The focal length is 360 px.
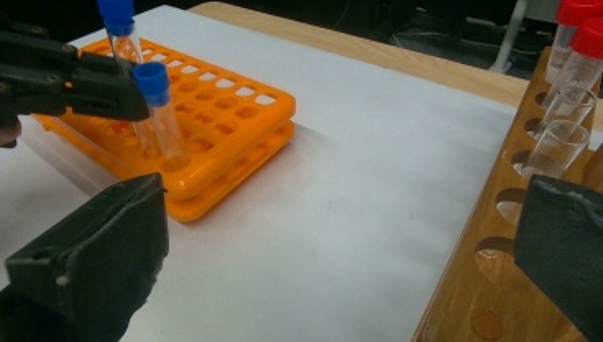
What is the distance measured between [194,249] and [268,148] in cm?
9.3

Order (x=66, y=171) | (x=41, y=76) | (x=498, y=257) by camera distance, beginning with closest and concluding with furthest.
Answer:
(x=498, y=257)
(x=41, y=76)
(x=66, y=171)

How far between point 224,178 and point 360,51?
309 mm

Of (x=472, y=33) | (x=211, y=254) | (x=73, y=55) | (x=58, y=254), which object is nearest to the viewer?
(x=58, y=254)

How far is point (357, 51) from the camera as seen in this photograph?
476mm

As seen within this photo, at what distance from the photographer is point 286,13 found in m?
1.563

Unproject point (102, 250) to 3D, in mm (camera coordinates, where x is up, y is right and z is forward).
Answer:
(-14, -35, 62)

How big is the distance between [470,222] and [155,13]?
572mm

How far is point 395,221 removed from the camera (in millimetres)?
248

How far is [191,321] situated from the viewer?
0.204 metres

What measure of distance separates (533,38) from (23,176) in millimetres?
2085

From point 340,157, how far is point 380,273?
110 mm

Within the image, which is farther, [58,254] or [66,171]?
[66,171]

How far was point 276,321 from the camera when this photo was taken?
20.2 cm

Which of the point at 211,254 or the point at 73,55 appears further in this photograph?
the point at 211,254

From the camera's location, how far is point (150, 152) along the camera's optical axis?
230 mm

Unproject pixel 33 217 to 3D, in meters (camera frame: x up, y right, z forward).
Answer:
(-0.035, -0.199, 0.265)

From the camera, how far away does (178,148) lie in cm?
21.8

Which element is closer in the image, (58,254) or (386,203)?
(58,254)

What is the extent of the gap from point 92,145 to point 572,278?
282 mm

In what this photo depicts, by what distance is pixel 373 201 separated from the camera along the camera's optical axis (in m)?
0.262

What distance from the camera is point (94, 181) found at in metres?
0.289

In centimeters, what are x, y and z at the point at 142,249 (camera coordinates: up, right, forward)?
(-1.6, -3.3, 7.5)
